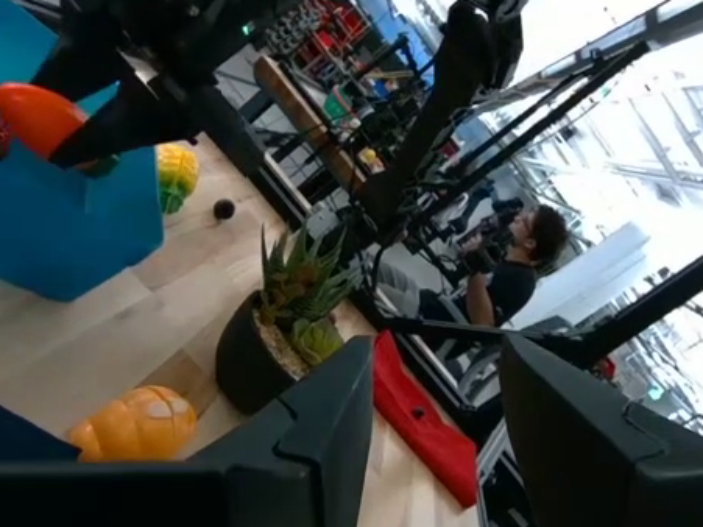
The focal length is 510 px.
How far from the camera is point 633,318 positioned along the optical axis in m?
0.73

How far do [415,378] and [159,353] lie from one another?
52.9 centimetres

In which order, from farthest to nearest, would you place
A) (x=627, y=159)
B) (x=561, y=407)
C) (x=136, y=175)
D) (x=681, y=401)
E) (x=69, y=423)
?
(x=627, y=159), (x=681, y=401), (x=136, y=175), (x=69, y=423), (x=561, y=407)

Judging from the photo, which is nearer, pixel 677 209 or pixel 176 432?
pixel 176 432

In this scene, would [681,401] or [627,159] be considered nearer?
[681,401]

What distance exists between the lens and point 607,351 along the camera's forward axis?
0.75 meters

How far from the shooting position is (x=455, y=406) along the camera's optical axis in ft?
2.71

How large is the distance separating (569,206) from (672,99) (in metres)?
1.16

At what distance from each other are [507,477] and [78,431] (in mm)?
782

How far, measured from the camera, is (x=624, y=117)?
4.18 meters

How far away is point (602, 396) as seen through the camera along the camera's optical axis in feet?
0.24

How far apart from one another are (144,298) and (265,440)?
35.1 centimetres

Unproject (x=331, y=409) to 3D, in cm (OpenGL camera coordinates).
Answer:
(-0.3, -2.1, -7.1)

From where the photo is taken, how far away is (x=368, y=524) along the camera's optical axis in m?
0.43

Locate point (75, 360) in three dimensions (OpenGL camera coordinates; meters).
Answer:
(-0.155, -0.055, -0.299)

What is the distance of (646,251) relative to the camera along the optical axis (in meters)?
3.99

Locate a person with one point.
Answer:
(530, 245)

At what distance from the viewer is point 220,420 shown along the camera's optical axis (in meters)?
0.36
